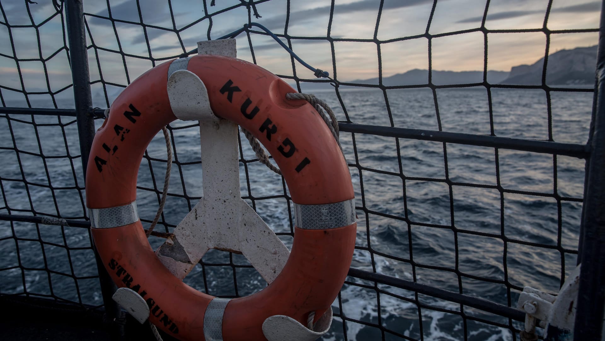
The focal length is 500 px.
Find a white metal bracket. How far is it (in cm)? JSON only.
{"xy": [218, 187], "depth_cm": 142.9}
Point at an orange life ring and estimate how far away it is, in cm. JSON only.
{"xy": [296, 167], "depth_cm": 117.8}
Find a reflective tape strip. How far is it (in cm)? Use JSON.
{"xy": [325, 215], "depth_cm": 117.7}
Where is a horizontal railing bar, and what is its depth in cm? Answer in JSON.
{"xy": [470, 140], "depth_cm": 125.5}
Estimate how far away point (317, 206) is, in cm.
118.1
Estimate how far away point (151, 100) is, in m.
1.301
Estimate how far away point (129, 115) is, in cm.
133.2
